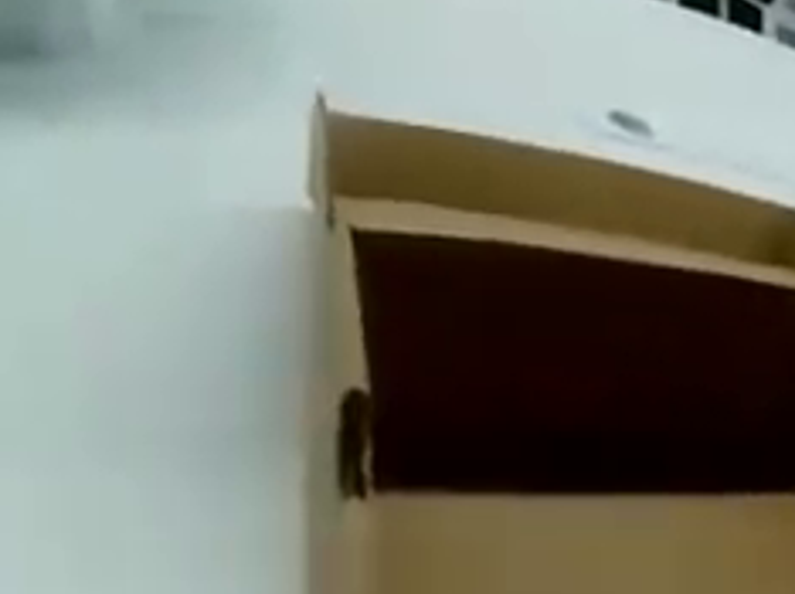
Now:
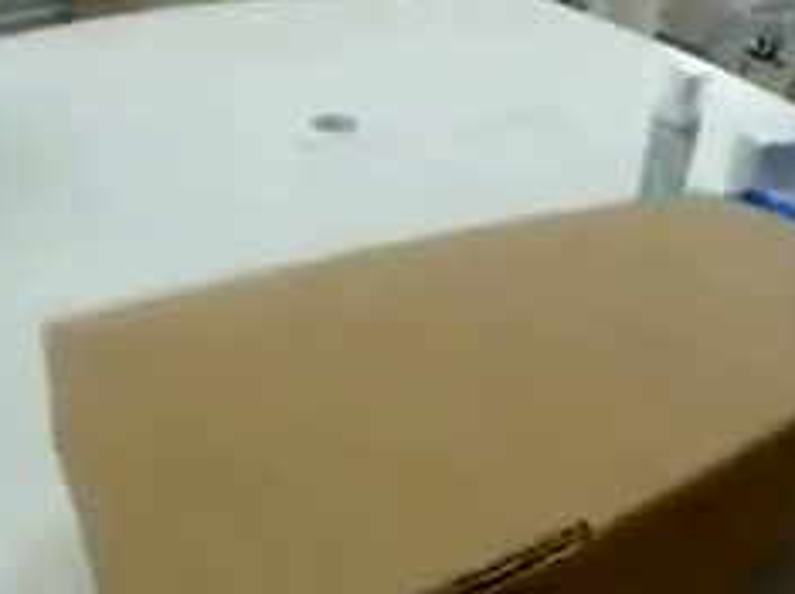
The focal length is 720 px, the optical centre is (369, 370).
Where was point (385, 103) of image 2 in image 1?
[677, 119]
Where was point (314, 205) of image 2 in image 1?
hidden
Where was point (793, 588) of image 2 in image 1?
out of view
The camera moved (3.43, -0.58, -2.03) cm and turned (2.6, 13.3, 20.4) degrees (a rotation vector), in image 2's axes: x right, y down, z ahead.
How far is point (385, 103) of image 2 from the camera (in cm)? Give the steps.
Same point in image 1: (677, 119)
Lens distortion: too large to triangulate
Depth by eye ≈ 64.3 cm
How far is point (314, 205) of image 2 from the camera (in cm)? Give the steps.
Same point in image 1: hidden, so can't triangulate
Depth by eye ≈ 47.4 cm
